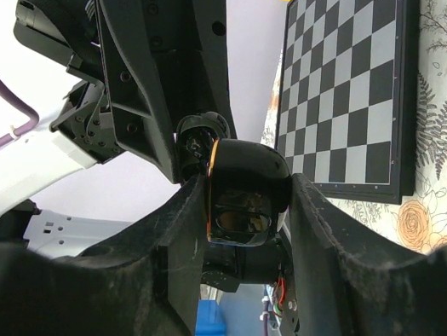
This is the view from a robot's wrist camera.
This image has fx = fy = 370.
(1) whats the distance gripper tips -> the charging case at <247, 187>
I need it in mm. Return JSON.
Solution: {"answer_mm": 17}
